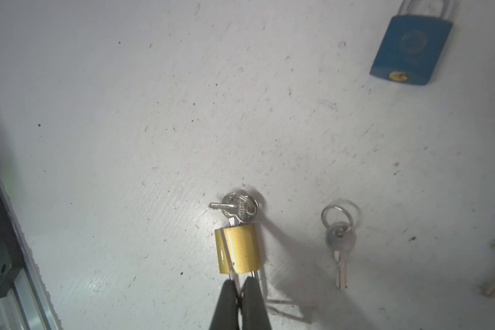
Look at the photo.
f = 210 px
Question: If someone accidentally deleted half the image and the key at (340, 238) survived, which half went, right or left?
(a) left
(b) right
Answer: a

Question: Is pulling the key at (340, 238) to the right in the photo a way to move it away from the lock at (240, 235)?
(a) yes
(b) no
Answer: a

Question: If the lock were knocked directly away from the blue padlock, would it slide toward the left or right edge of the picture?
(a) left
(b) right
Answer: a

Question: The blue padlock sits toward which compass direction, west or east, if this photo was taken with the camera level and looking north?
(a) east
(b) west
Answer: a

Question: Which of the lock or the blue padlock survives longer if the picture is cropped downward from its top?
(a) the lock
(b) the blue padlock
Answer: a

